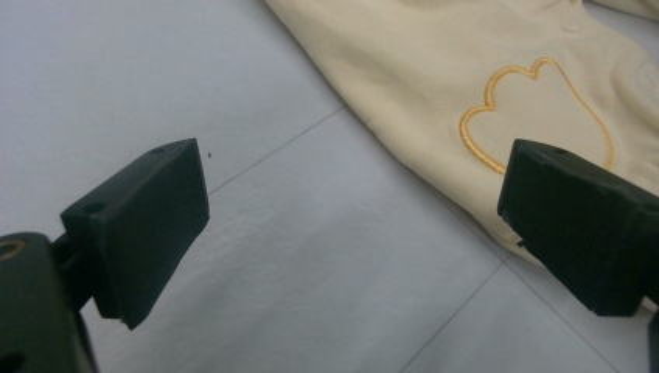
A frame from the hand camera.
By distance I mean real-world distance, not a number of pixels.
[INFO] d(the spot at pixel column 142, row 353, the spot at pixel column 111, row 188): 7.3 cm
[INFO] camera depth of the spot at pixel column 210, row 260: 12.4 cm
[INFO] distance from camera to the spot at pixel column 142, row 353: 11.0 cm
